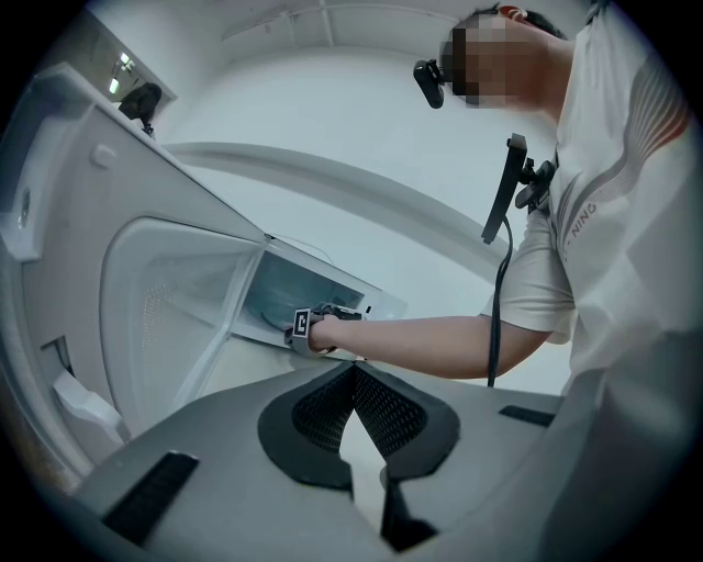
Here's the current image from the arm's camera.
camera to pixel <363, 182> distance pls
Give it in cm.
77 cm
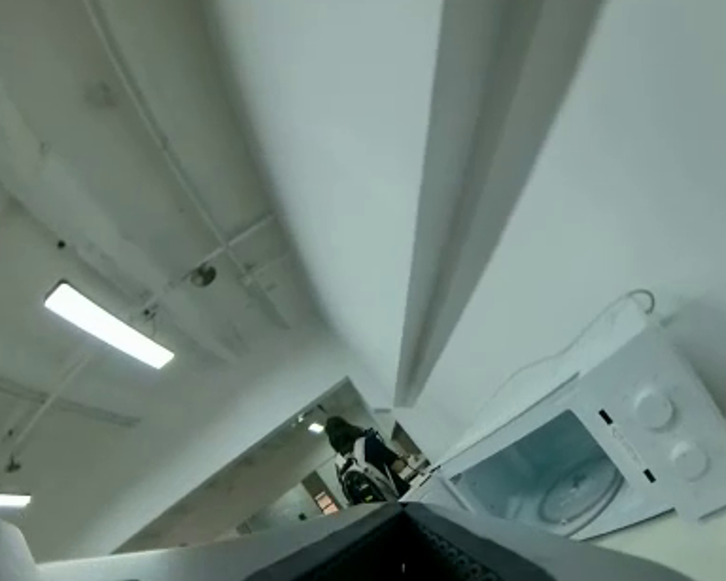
camera to pixel <242, 152> distance pls
Give it in cm.
195 cm
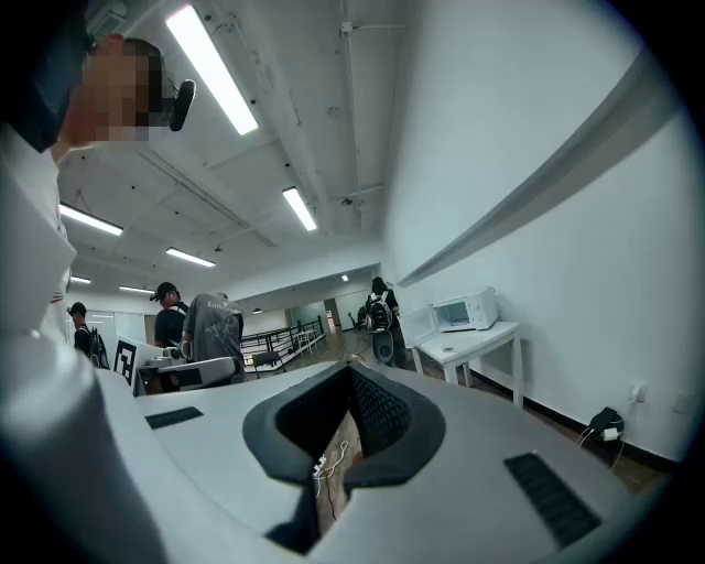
camera to pixel <317, 162> distance pls
Give it in cm.
220 cm
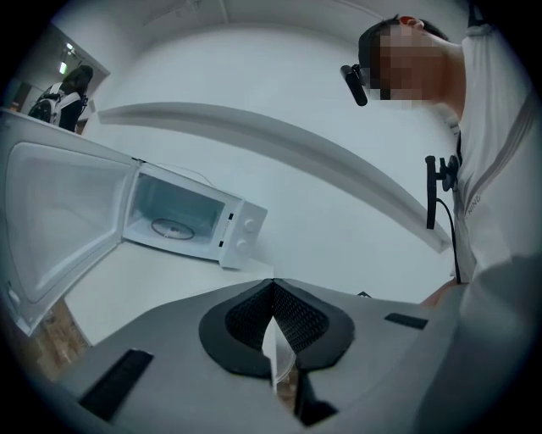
camera to pixel <190, 120> distance pls
Give it in cm.
74 cm
